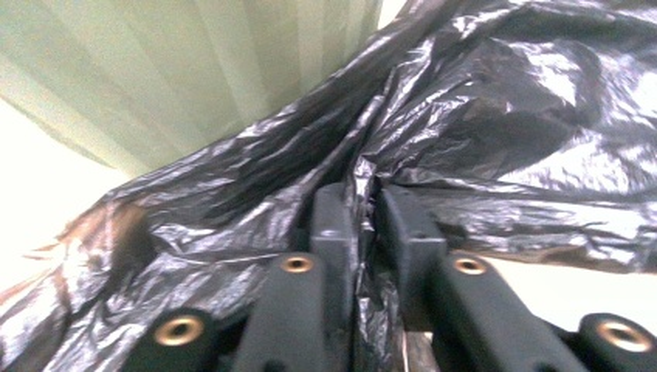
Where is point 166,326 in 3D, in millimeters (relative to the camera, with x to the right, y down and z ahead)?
(-28, 25, 59)

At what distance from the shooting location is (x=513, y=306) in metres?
0.060

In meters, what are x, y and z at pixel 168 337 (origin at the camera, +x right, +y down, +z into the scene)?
(-0.027, 0.026, 0.058)

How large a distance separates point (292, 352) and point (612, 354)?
0.161 feet

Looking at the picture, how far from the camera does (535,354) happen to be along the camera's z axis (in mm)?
50

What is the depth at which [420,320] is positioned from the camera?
0.256 ft

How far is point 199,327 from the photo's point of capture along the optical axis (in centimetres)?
5.9

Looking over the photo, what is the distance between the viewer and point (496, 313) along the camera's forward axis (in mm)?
58

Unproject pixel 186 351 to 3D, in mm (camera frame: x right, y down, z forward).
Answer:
(-23, 26, 54)

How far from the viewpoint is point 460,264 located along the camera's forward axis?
0.072m

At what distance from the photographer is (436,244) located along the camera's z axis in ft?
0.249

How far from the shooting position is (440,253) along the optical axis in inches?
3.00

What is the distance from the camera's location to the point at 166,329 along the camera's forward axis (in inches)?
2.31
